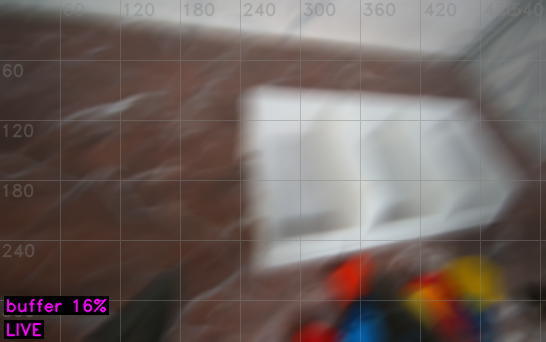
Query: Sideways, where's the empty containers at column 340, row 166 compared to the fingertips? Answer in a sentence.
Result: The side-to-side move that centers the gripper on the empty containers at column 340, row 166 is 8.7 centimeters right.
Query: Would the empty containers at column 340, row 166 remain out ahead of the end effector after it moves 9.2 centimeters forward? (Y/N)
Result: Y
